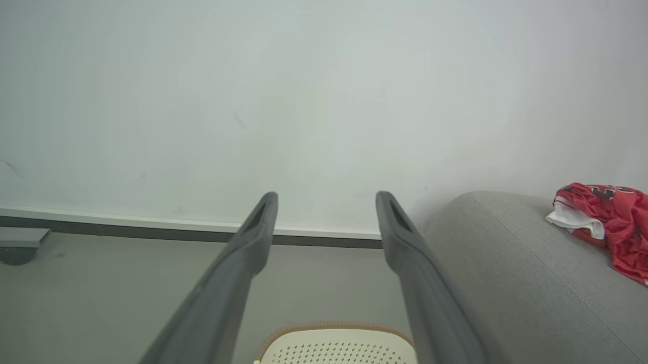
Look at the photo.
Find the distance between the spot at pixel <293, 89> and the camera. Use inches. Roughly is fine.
21 inches

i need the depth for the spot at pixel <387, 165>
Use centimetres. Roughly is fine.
68 centimetres

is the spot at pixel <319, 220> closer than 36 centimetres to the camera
no

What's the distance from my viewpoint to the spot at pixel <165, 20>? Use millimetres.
420 millimetres

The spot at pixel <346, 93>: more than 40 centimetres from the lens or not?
yes

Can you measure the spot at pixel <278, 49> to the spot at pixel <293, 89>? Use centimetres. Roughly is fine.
8 centimetres

